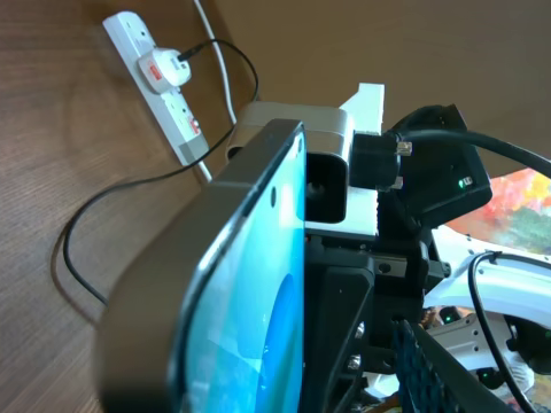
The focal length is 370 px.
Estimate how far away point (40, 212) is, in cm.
31.1
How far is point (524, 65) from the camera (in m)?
0.78
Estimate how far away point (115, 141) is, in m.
0.41
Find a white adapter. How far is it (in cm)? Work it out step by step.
Pixel: (124, 24)
Opposite edges: (142, 93), (188, 67)
Apparent size = sqrt((188 - 142)^2 + (93 - 67)^2) = 53 px
Physical size: about 6.7 cm
Depth = focal length * physical size / apparent size = 370 * 6.7 / 53 = 46.8 cm
